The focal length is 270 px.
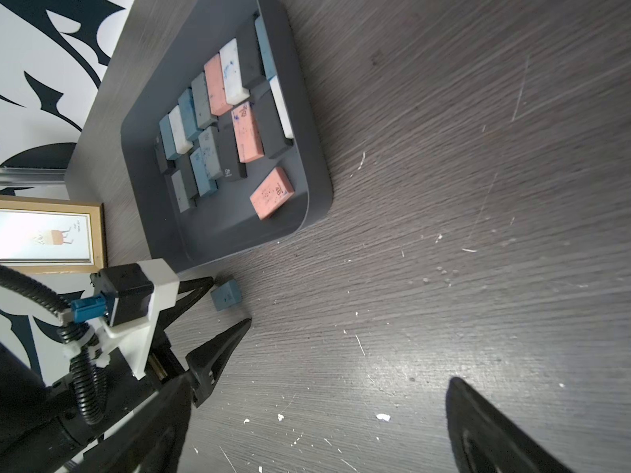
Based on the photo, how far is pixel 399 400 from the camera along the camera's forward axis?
0.20 m

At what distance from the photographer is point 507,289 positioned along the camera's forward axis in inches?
5.87

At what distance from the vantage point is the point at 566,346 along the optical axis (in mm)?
137

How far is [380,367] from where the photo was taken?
0.689 feet

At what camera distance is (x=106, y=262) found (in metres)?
0.59

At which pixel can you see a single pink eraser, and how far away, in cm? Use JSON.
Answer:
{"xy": [271, 192], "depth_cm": 23.9}

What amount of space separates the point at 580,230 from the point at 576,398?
85mm

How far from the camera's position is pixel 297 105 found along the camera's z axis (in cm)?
19.4

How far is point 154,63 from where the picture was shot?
0.36 m

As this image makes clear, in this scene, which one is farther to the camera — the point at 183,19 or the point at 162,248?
the point at 162,248

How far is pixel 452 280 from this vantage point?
16.7 cm

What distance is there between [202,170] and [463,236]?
0.866ft

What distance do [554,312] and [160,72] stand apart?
370mm

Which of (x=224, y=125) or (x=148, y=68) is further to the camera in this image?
(x=148, y=68)

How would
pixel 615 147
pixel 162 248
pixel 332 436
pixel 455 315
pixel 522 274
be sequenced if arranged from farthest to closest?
pixel 162 248 > pixel 332 436 > pixel 455 315 > pixel 522 274 > pixel 615 147

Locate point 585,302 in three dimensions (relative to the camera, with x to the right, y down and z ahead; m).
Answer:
(0.137, 0.031, 0.129)

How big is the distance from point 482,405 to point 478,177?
0.12 m

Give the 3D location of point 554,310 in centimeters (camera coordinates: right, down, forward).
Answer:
(12.8, 3.7, 13.7)
